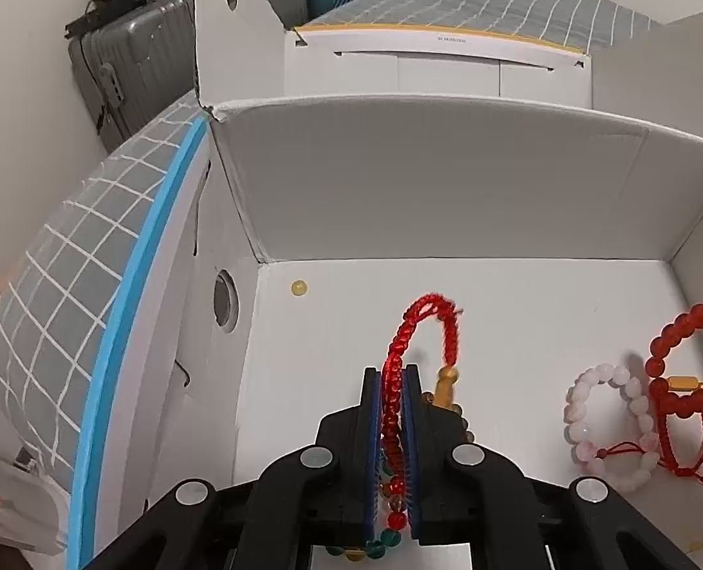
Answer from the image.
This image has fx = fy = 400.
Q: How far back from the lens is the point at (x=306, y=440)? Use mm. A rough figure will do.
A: 199mm
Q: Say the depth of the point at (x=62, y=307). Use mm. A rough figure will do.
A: 254mm
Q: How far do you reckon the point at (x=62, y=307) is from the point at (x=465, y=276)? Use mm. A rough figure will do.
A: 306mm
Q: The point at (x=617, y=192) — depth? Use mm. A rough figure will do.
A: 202mm
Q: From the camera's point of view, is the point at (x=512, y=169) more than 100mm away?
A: Yes
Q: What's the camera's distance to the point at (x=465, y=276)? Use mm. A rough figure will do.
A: 252mm
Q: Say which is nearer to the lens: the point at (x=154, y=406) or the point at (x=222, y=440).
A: The point at (x=154, y=406)
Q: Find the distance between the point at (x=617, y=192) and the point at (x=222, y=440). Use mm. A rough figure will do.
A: 269mm
